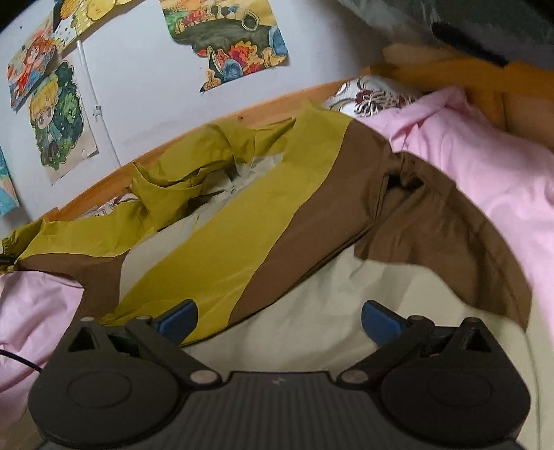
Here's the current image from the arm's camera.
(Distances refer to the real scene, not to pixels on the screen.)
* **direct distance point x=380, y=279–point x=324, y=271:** 6.4 centimetres
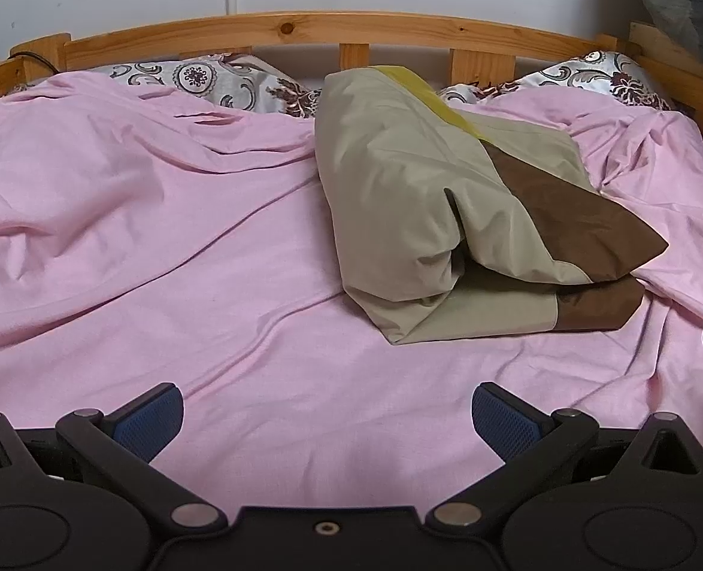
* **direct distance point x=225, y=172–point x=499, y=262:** 32.4 centimetres
